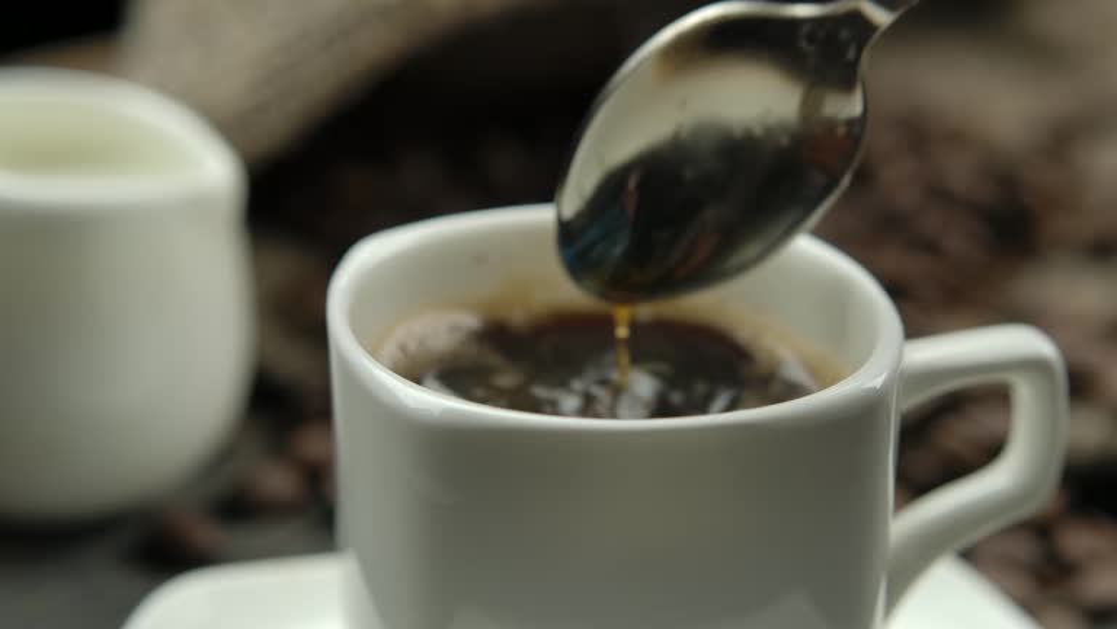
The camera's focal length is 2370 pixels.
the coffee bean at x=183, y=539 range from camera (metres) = 0.35
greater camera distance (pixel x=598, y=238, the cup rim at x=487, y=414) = pixel x=598, y=238
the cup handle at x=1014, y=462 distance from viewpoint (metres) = 0.26
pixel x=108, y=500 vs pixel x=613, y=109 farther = pixel x=108, y=500
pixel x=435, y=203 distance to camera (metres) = 0.46
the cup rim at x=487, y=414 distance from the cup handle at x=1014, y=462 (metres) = 0.07
